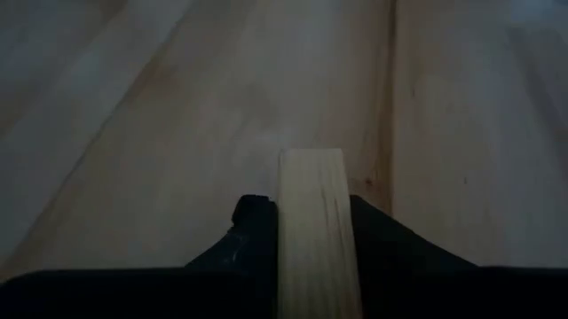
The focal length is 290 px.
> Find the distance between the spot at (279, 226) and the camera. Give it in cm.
9.0
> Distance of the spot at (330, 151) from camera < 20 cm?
Yes
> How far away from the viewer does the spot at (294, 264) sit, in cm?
8.2
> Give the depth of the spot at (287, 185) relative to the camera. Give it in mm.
98
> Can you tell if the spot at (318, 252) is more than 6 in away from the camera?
No
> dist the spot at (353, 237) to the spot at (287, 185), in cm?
2.7
